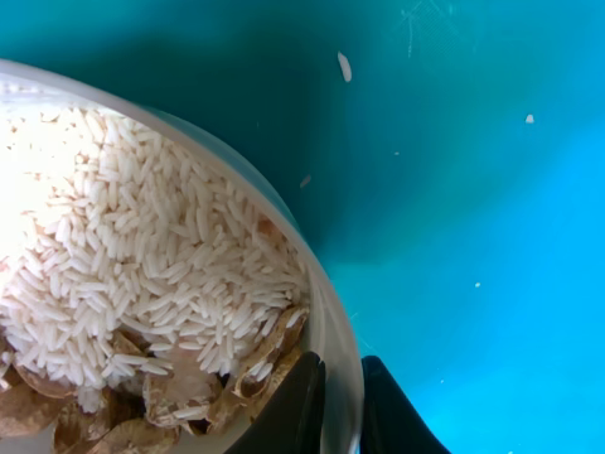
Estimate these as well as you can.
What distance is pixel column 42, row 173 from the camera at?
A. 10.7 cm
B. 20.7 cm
A. 10.7 cm

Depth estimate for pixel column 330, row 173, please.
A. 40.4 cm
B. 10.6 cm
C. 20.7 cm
B. 10.6 cm

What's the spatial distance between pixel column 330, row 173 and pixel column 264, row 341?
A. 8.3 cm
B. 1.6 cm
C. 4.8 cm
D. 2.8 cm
C. 4.8 cm

